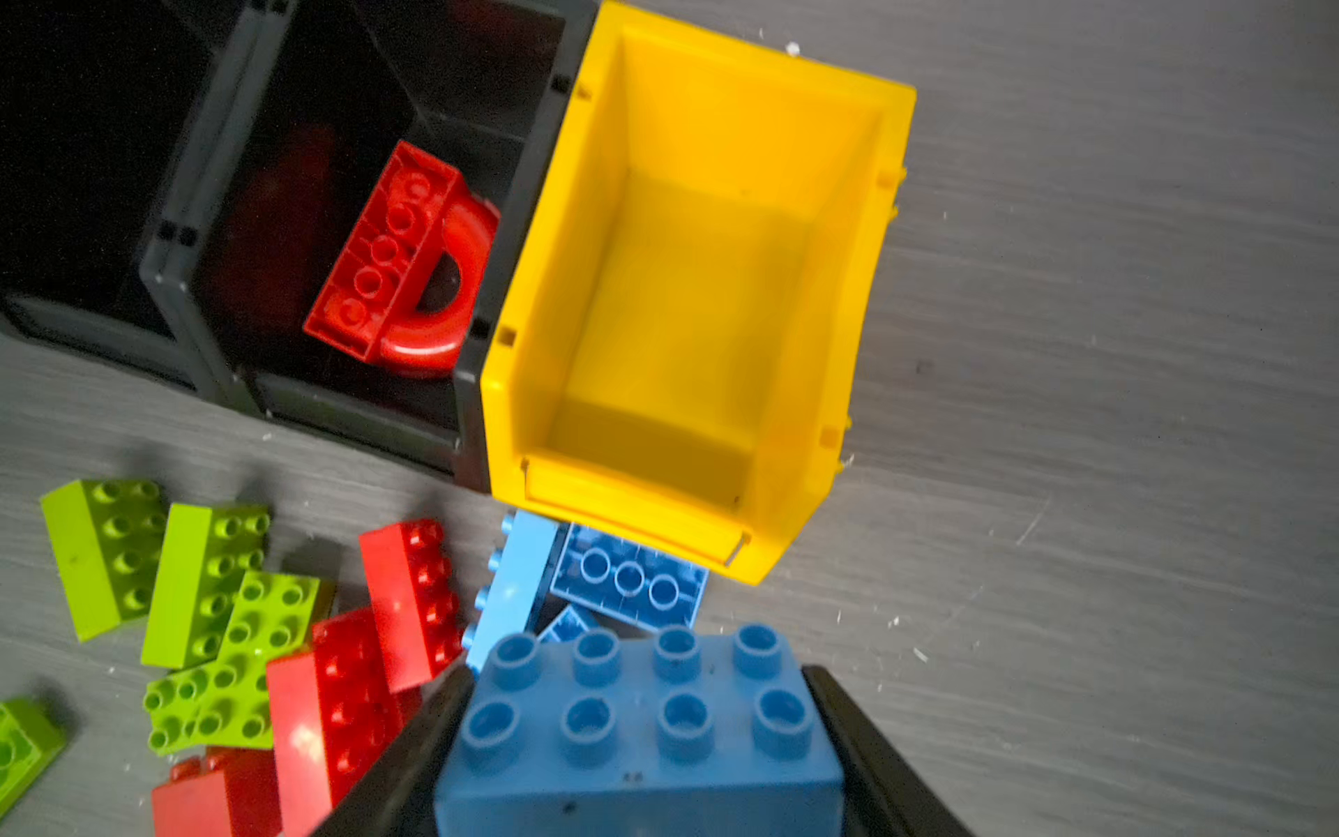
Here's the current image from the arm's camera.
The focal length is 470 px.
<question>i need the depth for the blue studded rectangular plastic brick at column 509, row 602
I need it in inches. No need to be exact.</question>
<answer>8 inches or so.</answer>
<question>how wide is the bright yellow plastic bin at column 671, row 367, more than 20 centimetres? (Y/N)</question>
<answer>N</answer>
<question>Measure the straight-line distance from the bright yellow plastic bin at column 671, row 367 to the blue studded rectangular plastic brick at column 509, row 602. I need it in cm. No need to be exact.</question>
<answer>Somewhere around 12 centimetres.</answer>
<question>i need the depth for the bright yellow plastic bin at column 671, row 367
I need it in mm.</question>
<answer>233 millimetres.</answer>
